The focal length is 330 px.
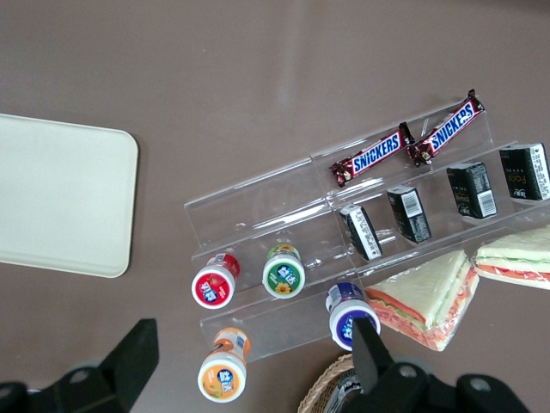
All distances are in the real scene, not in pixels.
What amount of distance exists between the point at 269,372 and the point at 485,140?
1.847ft

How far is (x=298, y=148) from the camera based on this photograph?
57.0 centimetres

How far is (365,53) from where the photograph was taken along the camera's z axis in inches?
21.53

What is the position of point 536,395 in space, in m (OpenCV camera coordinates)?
(0.474, 0.346, 0.605)

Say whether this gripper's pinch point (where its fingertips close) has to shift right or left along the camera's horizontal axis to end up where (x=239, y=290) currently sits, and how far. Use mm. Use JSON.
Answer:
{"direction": "left", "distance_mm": 62}

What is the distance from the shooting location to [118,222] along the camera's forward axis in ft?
1.928

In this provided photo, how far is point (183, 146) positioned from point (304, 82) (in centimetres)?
23.5

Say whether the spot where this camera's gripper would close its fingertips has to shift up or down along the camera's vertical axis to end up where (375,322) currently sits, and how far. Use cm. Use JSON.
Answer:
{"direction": "down", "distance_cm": 7.4}

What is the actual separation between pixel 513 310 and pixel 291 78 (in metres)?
0.567

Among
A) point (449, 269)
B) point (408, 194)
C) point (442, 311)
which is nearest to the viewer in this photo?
point (442, 311)

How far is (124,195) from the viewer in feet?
1.910

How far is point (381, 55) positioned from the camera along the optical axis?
0.547 metres

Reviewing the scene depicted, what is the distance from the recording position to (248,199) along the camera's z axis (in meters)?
0.582

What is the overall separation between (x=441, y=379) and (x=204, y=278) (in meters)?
0.492

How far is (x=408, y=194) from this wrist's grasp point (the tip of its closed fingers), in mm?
339

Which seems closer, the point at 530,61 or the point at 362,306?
the point at 362,306

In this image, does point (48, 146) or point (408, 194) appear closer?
point (408, 194)

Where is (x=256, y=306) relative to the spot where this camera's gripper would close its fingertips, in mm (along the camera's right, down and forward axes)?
(-30, 126, 441)

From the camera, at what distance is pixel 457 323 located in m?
0.372

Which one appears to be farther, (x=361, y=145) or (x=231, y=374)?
(x=361, y=145)

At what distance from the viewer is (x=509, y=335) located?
0.594 metres

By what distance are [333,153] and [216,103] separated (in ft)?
0.707

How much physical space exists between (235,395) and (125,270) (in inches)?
13.25

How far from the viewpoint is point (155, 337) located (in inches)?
5.43

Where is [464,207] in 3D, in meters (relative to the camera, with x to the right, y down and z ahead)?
(0.264, 0.001, 0.467)

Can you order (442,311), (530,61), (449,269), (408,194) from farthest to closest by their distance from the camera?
(530,61) > (408,194) > (449,269) > (442,311)

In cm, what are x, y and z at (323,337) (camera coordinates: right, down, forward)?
(8.2, 23.8, 60.2)
